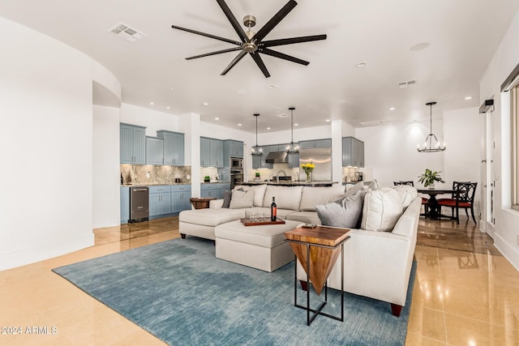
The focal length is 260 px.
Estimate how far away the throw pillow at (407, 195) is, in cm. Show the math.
Opposite edges: (395, 185), (406, 207)
Physical size ≈ 28.0 cm
Size in pixels = √((406 - 395)² + (207 - 185)²) = 25 px
Depth = focal length · physical size / size in pixels = 260 · 28.0 / 25 = 291.2 cm
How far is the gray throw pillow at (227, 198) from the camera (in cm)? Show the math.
Opposite edges: (228, 190), (225, 208)
Physical size ≈ 35.9 cm
Size in pixels = √((228 - 225)² + (208 - 190)²) = 18 px
Depth = focal length · physical size / size in pixels = 260 · 35.9 / 18 = 518.6 cm
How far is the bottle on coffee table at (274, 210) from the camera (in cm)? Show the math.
Opposite edges: (273, 196), (273, 221)
Physical size ≈ 33.3 cm
Size in pixels = 221 - 196 = 25 px
Depth = focal length · physical size / size in pixels = 260 · 33.3 / 25 = 346.3 cm
